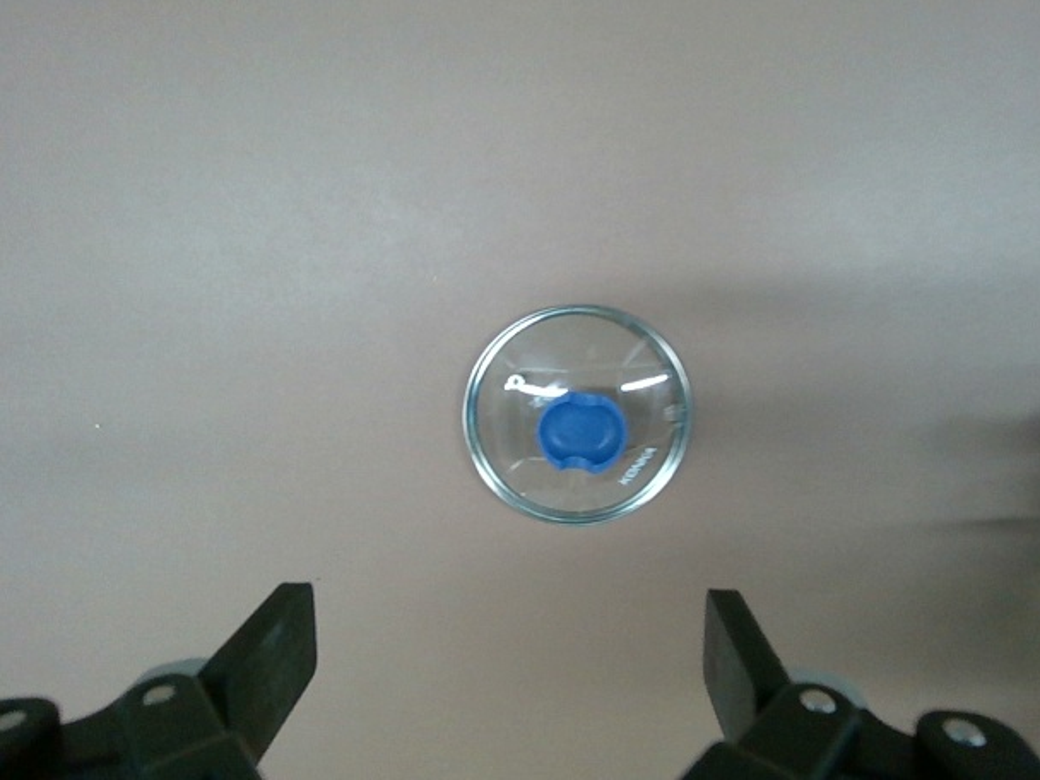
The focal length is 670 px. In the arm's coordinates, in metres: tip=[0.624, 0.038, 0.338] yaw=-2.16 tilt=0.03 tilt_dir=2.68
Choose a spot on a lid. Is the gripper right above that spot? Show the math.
Lid: at (568, 437)
Spot straight below the gripper: (537, 404)
Error right in the picture ~ 0.022 m
Error up in the picture ~ -0.015 m
Picture right, in the arm's axes = (cos(yaw), sin(yaw)) = (cos(-2.16), sin(-2.16)) = (-0.556, -0.831)
Picture up, in the arm's axes = (-sin(yaw), cos(yaw)) = (0.831, -0.556)
Move = error right * picture right + error up * picture up = 0.022 * (-0.556, -0.831) + (-0.015) * (0.831, -0.556) = (-0.025, -0.010) m
Target = tip + move = (0.624, 0.038) + (-0.025, -0.010) = (0.599, 0.028) m
Distance to move = sqrt((-0.025)**2 + (-0.010)**2) = 0.027 m
Lined up (within 0.02 m)? 0.027 >= 0.02, so no
